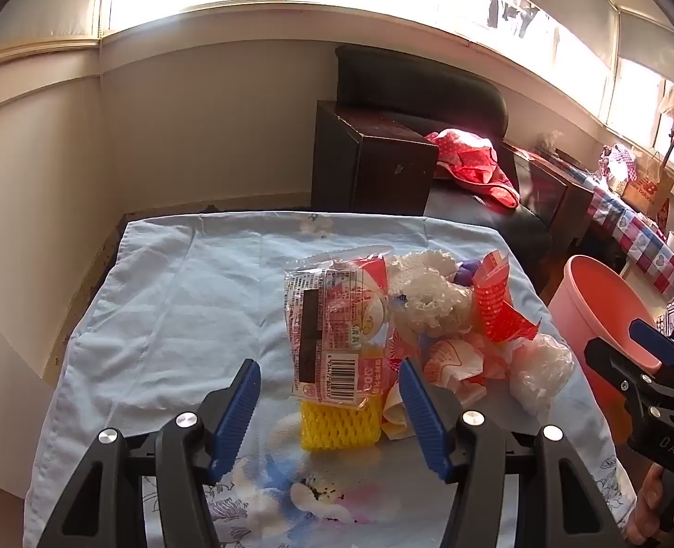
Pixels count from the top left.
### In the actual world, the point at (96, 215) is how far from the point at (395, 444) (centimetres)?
130.7 centimetres.

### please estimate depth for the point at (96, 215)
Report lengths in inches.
34.2 inches.

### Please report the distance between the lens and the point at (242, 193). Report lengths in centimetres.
127.0 centimetres.

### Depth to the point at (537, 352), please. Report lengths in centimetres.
18.4 centimetres.

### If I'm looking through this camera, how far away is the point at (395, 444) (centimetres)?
16.9 centimetres.

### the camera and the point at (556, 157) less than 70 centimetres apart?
No.

